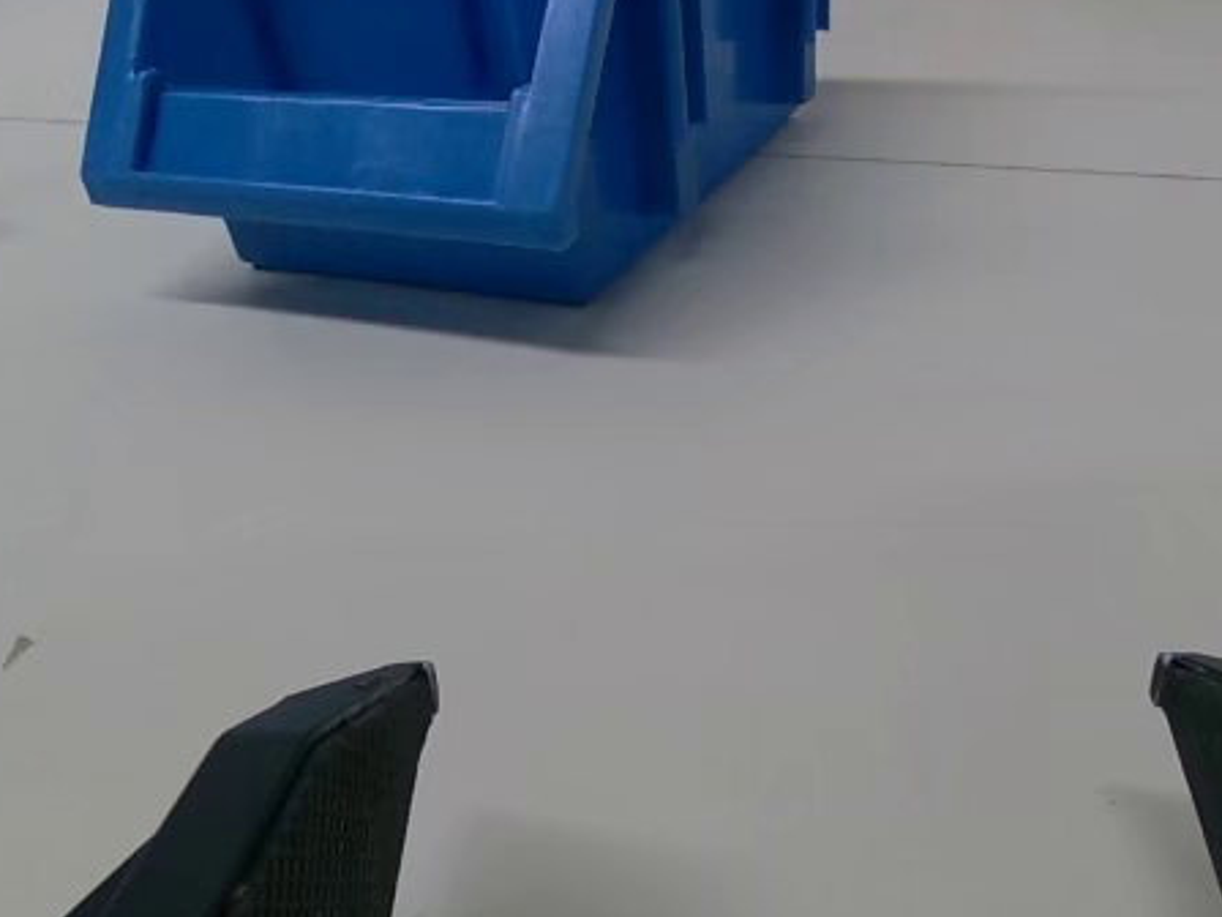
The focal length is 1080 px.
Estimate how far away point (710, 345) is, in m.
0.208
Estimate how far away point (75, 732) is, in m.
0.142
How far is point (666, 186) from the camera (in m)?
0.226
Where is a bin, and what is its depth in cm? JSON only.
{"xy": [456, 151], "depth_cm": 19.5}
